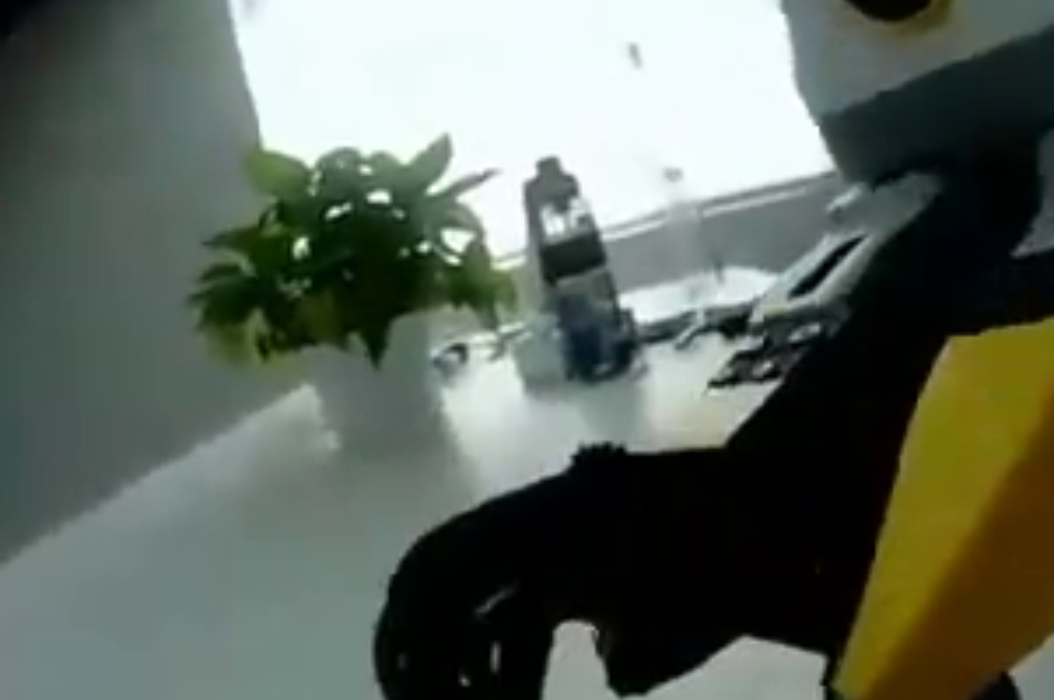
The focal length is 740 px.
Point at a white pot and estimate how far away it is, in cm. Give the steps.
Position in the image: (379, 407)
Opposite edges: (324, 403), (436, 375)
Apparent span = sqrt((436 - 324)^2 + (403 - 375)^2) = 115 px
Real span: about 13.0 cm
Distance = focal length * real span / apparent span = 740 * 13.0 / 115 = 83.7 cm
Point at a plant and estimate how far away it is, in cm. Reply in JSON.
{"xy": [355, 246], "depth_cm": 74.1}
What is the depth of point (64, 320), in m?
2.283
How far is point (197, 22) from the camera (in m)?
1.974
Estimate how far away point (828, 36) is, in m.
0.126
